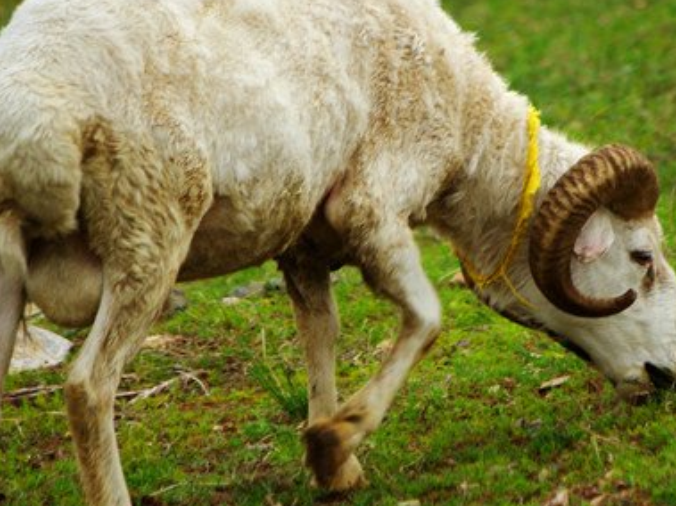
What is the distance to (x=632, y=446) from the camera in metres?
12.3

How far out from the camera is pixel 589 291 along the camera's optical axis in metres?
14.0

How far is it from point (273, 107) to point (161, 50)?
73cm

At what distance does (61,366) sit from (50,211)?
649 centimetres

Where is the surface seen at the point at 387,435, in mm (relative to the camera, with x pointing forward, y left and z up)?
(14337, -260, -950)

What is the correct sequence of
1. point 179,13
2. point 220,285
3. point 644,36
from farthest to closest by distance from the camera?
1. point 644,36
2. point 220,285
3. point 179,13

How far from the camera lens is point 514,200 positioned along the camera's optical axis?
46.7ft

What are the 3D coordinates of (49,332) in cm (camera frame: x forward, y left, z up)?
(1737, 181, -50)

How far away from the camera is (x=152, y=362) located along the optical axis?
16.8 metres

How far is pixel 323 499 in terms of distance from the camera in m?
12.9

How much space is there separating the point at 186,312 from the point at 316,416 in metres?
4.18

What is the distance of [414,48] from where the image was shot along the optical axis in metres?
13.4

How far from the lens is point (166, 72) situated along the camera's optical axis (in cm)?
1135

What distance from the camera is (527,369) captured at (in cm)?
1543

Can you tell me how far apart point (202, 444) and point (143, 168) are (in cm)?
377

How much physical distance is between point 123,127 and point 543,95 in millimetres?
14635

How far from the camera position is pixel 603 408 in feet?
45.6

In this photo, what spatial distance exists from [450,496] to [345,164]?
1635mm

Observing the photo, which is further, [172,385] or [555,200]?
[172,385]

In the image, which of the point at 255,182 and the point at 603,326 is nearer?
the point at 255,182

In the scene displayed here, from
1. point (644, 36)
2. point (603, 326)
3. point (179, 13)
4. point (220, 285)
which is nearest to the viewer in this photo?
point (179, 13)

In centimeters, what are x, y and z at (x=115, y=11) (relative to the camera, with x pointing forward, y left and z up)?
(1142, 92, 100)

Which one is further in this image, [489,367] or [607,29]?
[607,29]
